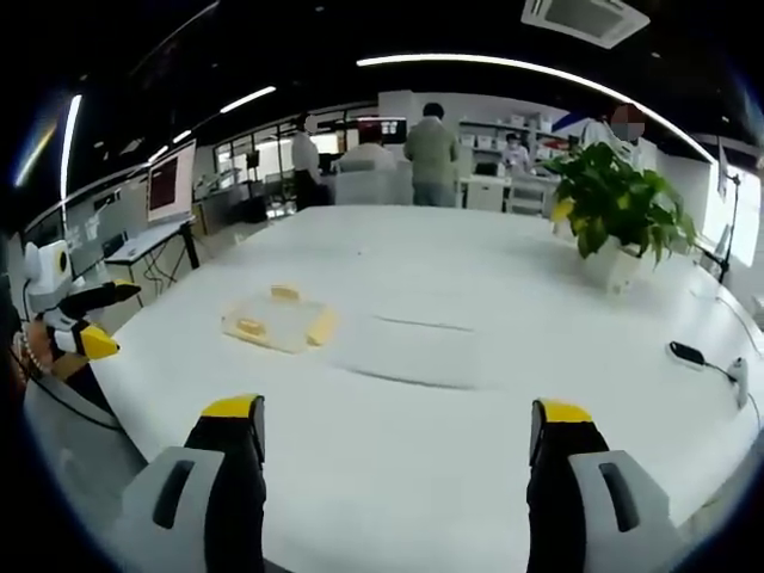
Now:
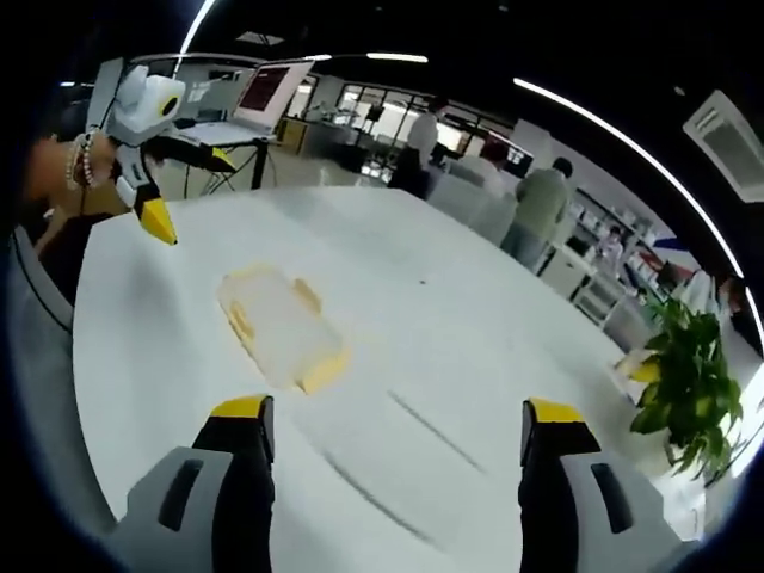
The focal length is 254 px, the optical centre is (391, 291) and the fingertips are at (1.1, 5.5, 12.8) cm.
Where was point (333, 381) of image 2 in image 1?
[332, 329]
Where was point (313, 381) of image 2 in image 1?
[319, 335]
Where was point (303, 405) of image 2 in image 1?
[322, 352]
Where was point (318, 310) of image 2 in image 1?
[297, 298]
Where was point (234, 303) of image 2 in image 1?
[240, 321]
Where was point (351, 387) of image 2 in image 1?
[347, 326]
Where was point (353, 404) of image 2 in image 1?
[354, 333]
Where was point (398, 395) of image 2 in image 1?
[383, 317]
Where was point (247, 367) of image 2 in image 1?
[270, 353]
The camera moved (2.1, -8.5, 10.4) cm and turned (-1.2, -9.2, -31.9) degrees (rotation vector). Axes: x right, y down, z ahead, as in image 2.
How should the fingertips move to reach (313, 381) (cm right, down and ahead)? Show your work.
Match in image 1: (319, 335)
Lens distortion: too large to triangulate
Depth: about 24.4 cm
Right of the camera: about -8.1 cm
Down from the camera: about 9.4 cm
Offset = (right, down, depth) - fingertips = (-8.1, 9.4, 24.4) - (1.1, 5.5, 12.8) = (-9.2, 3.9, 11.6) cm
Would closing now pinch that exact spot? no
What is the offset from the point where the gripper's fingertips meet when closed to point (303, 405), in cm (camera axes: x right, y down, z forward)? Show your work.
Match in image 1: (322, 352)
Lens distortion: too large to triangulate
Depth: about 22.1 cm
Right of the camera: about -8.6 cm
Down from the camera: about 11.2 cm
Offset = (right, down, depth) - fingertips = (-8.6, 11.2, 22.1) - (1.1, 5.5, 12.8) = (-9.7, 5.7, 9.3) cm
Would closing now pinch that exact spot? no
